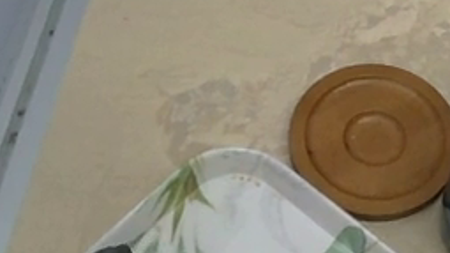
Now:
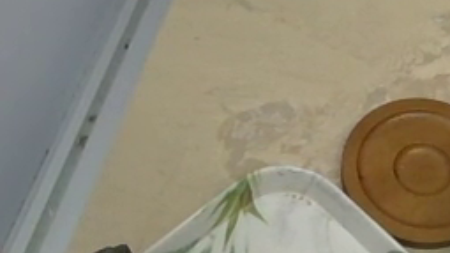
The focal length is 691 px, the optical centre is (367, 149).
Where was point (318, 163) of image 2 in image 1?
[264, 141]
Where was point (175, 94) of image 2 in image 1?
[107, 80]
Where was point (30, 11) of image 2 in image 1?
out of view
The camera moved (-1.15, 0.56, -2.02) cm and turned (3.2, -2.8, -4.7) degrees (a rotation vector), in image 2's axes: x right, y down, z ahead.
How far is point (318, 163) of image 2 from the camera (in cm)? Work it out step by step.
In image 1: (264, 141)
Lens distortion: small
Without the rotation = (264, 141) rotated by (-3.2, 2.8, 4.7) degrees = (298, 173)
Disparity in x = 298 - 318 = -20 px
Pixels from centre = 298 - 367 = -69 px
Depth = (focal length * move right - pixels from centre * move ahead) / disparity = (691 * (-1.15) - (-69) * (-2.02)) / (-20) = (-794.65 - 139.38) / (-20) = -934.03 / (-20) = 46.7 cm
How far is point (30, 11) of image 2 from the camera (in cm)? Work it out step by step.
In image 1: out of view, so can't triangulate
Depth by eye: about 45.3 cm
